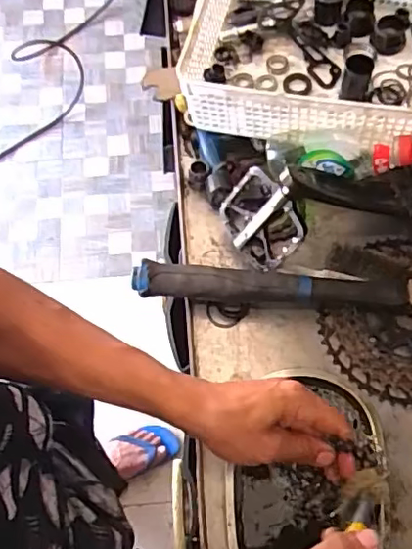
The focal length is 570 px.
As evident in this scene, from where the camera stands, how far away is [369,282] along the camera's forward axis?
0.615m

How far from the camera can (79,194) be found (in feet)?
5.524

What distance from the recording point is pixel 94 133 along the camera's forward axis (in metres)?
1.742

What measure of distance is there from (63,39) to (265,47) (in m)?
1.291

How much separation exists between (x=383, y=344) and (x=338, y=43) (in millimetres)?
379

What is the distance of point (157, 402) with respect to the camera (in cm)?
43.3

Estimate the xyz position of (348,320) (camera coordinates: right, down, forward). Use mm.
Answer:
(159, 53, 626)

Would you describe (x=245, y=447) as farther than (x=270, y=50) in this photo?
No

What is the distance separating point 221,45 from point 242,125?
0.456 feet

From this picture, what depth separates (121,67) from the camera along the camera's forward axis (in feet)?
5.989

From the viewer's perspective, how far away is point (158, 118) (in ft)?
5.789

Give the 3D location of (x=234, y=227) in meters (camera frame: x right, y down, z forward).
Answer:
(0.033, -0.051, 0.654)

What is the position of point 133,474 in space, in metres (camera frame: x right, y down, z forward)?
(-0.168, 0.472, 1.324)

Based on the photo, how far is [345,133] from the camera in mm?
601

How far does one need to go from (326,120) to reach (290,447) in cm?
34.7

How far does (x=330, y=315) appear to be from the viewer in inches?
24.80

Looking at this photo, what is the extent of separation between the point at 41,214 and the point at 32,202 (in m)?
0.048

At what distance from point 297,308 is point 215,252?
4.54 inches

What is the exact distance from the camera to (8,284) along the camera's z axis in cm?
43.8
